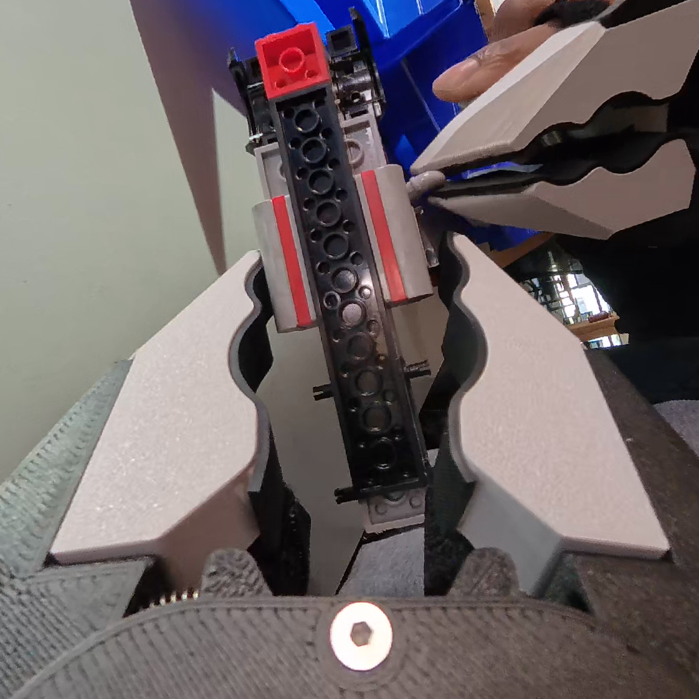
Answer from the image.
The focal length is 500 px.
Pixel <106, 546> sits 0.07 metres from the camera.
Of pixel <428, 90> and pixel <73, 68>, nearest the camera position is pixel <73, 68>.
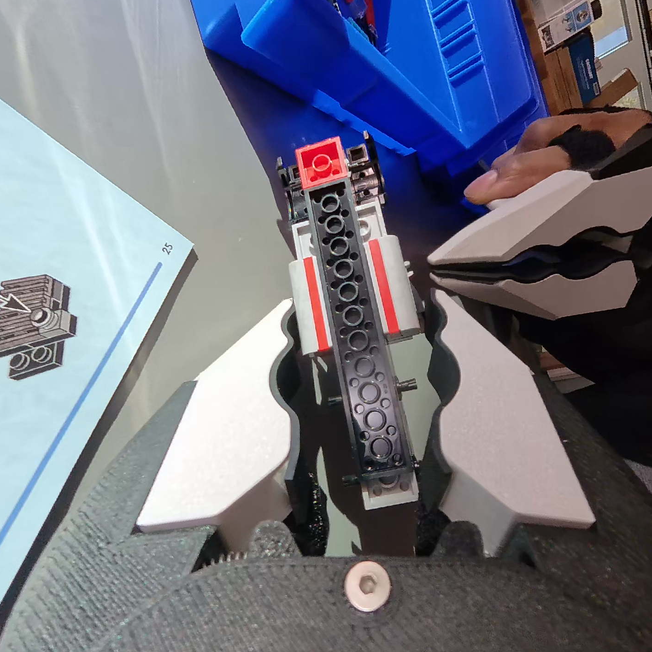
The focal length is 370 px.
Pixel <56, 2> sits 0.12 metres from the camera.
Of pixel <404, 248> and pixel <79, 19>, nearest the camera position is pixel <79, 19>.
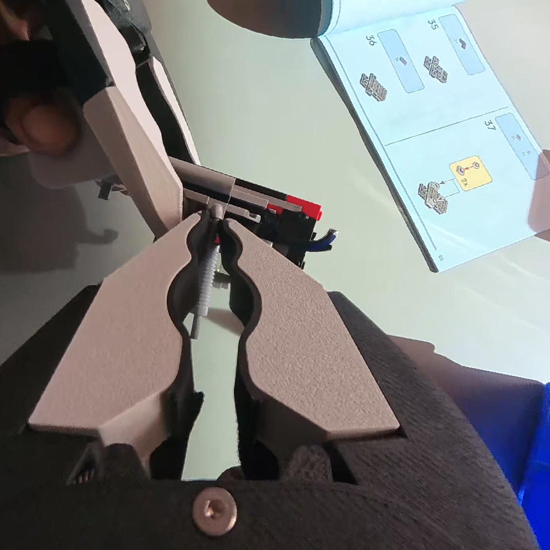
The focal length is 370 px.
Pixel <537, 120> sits 0.32 metres from the camera.
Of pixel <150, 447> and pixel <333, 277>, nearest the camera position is pixel <150, 447>.
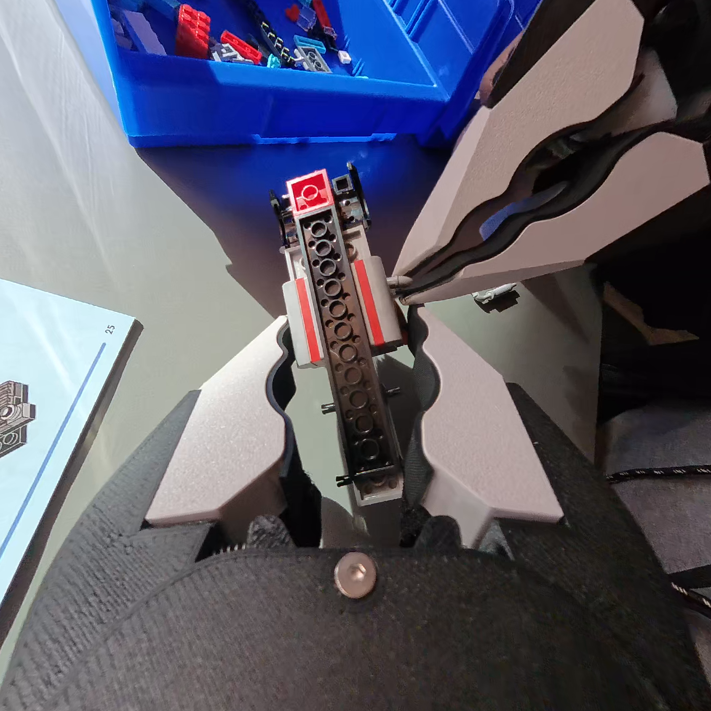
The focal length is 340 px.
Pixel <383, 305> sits 0.12 metres from the camera.
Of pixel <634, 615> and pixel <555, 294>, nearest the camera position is pixel <634, 615>.
